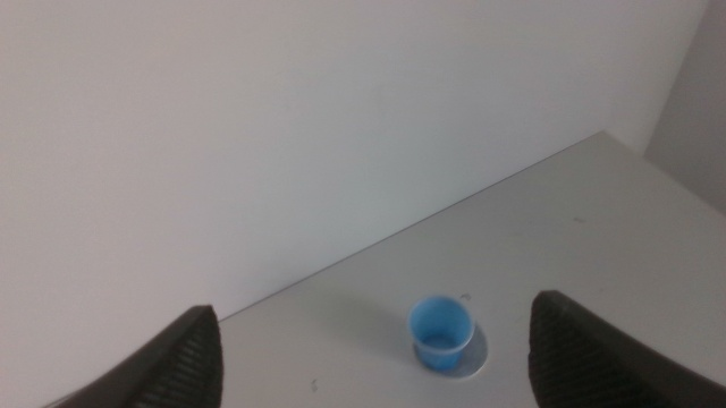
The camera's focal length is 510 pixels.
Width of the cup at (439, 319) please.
73 mm.

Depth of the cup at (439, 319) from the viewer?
628 mm.

